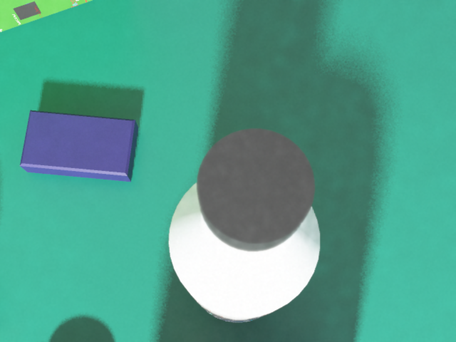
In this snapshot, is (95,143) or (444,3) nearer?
(95,143)

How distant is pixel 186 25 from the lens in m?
0.42

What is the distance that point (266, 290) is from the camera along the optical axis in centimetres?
22.4

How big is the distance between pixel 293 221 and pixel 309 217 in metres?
0.08

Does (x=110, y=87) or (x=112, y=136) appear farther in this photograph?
(x=110, y=87)

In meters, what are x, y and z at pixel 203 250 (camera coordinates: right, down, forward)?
(-0.008, 0.027, 0.214)

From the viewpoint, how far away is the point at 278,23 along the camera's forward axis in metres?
0.42

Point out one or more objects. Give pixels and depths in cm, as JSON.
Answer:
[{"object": "bottle", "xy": [251, 219], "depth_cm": 15.7}]

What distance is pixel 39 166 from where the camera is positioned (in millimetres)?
381

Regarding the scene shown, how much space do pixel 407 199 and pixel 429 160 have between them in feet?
0.10

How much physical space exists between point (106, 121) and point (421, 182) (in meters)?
0.20

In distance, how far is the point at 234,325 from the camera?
0.38 meters

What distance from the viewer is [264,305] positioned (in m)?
0.23

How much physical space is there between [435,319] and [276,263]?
0.21 m

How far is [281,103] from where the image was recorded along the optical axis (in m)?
0.41

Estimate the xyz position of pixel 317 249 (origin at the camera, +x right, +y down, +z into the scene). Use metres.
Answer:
(0.035, 0.030, 0.245)

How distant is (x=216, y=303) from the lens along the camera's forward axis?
23.7 centimetres
